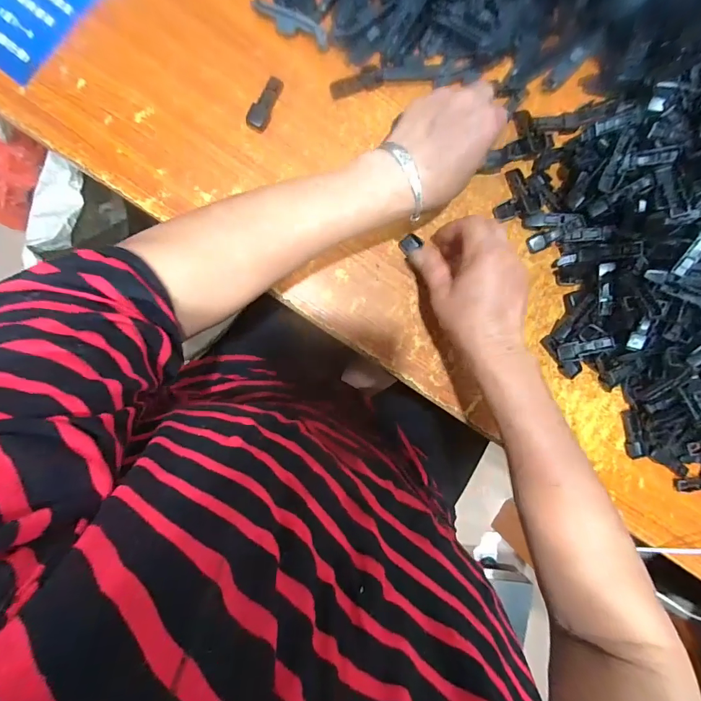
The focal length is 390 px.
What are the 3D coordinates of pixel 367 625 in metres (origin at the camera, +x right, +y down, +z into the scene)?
(0.008, 0.132, 0.185)

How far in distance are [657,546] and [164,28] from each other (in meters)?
0.713

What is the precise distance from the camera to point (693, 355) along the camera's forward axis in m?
0.364

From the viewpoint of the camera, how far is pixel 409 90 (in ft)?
1.249

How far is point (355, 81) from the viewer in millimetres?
373

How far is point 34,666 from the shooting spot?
107 millimetres

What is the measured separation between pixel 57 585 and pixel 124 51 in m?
0.433

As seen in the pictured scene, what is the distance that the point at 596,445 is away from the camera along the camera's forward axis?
40.5 centimetres

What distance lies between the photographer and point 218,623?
146 millimetres

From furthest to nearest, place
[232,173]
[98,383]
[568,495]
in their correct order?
[232,173] > [568,495] > [98,383]

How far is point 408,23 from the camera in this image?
1.161ft

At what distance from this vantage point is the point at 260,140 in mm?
367

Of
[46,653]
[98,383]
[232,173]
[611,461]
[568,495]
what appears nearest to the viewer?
[46,653]

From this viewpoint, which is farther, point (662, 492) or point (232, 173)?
point (662, 492)

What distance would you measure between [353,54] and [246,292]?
0.893ft

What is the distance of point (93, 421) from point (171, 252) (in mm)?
118

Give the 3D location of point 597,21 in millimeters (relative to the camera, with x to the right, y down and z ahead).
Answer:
(238, -317, 371)

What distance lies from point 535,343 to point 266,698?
0.364 metres

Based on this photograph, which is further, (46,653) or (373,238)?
(373,238)

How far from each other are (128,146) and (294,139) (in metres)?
0.151

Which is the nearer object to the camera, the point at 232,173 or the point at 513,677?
the point at 513,677

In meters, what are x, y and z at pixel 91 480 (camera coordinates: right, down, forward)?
(-0.104, 0.052, 0.155)

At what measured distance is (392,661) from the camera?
0.175m
